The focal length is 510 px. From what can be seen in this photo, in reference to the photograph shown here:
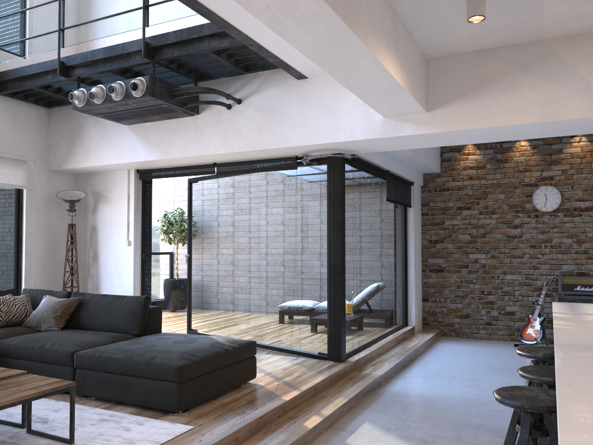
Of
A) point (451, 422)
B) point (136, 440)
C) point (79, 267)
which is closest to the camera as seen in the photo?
point (136, 440)

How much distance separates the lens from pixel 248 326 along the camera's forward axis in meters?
5.96

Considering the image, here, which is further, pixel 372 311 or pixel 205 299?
pixel 205 299

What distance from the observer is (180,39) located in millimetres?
4423

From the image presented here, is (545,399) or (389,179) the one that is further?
(389,179)

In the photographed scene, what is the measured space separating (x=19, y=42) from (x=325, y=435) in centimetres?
490

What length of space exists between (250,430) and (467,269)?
16.6 feet

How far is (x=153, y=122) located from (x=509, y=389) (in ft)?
14.4

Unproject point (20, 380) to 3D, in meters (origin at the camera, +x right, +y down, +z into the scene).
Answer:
(-1.59, 0.87, 2.96)

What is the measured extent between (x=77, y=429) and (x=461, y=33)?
3705 mm

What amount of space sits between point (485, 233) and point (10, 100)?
6.32m

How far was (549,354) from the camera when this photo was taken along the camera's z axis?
10.9 ft

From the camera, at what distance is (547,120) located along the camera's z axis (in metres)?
3.80

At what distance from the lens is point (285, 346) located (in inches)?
218

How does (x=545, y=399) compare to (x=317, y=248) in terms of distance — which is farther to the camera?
(x=317, y=248)

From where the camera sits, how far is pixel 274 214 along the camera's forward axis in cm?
571

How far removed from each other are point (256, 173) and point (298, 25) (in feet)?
11.3

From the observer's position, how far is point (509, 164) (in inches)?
285

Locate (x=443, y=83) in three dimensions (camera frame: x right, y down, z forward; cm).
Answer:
(119, -119, 415)

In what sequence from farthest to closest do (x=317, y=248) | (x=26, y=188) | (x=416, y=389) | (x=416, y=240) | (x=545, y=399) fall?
(x=416, y=240) → (x=26, y=188) → (x=317, y=248) → (x=416, y=389) → (x=545, y=399)

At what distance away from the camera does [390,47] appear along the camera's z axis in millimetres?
3238

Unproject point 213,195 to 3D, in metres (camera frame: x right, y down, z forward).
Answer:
(-1.05, -0.44, 6.48)

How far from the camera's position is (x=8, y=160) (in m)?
5.73
